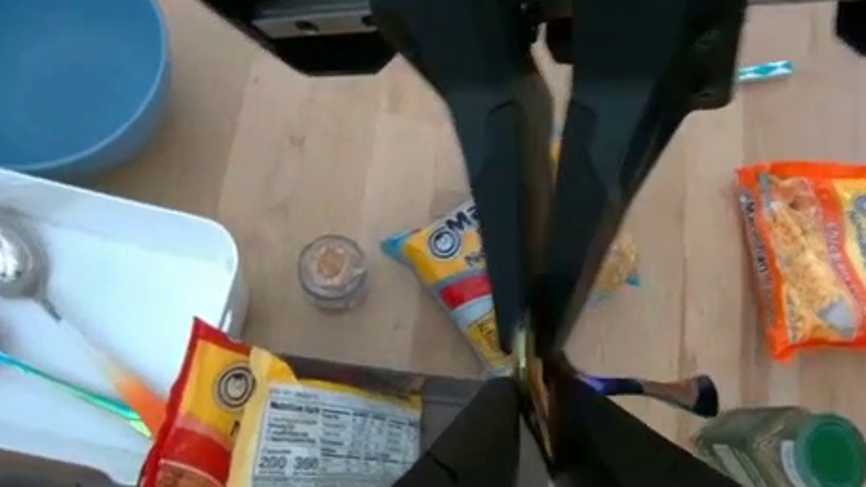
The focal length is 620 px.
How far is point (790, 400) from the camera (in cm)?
44.0
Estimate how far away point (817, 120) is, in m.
0.498
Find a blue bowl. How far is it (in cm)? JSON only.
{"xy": [18, 37], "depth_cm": 38.3}
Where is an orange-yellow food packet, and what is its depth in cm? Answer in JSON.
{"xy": [830, 290], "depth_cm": 41.9}
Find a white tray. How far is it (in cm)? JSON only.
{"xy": [145, 261], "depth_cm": 38.5}
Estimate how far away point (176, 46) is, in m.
0.428
